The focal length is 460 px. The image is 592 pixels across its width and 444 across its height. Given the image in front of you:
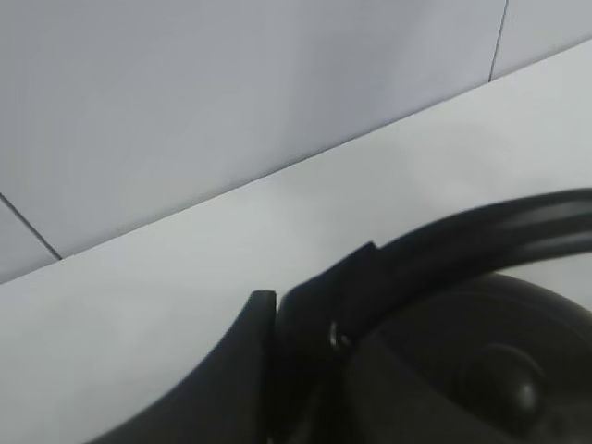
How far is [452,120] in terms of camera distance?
0.41 m

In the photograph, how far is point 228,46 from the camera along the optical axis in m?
0.29

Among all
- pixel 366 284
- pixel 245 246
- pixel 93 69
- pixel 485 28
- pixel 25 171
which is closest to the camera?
pixel 366 284

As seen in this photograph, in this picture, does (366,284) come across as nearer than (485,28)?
Yes

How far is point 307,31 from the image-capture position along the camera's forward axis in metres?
0.31

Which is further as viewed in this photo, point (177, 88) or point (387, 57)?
point (387, 57)

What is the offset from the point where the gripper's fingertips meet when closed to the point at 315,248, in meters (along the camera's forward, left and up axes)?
(0.215, -0.016, -0.002)

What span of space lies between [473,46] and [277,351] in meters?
0.38

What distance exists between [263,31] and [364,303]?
25.3 cm

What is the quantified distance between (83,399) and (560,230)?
0.30 meters

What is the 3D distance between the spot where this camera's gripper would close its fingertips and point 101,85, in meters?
0.22

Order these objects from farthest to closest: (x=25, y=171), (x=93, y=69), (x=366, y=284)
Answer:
1. (x=25, y=171)
2. (x=93, y=69)
3. (x=366, y=284)

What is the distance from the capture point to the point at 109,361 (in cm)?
30.2

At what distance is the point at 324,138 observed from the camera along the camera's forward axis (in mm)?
396

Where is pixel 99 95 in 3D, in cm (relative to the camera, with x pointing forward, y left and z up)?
(28.0, 11.8, 6.5)

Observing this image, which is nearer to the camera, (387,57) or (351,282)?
(351,282)

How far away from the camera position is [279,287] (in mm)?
319

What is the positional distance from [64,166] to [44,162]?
0.039ft

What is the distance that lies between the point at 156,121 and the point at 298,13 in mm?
118

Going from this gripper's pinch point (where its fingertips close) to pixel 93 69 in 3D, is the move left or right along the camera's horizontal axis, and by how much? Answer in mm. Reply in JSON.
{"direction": "left", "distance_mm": 116}

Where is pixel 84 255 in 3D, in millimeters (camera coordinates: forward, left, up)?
(364, 165, -43)

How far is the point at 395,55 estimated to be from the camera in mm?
363

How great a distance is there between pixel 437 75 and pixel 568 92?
117 millimetres

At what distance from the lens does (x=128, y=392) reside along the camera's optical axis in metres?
0.29

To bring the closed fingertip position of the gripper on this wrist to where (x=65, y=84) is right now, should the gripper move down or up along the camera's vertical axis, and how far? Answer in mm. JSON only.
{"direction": "up", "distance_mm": 100}

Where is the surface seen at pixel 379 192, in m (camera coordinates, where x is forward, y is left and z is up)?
(0.362, -0.068, 0.007)

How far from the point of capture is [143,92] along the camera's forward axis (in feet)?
0.96
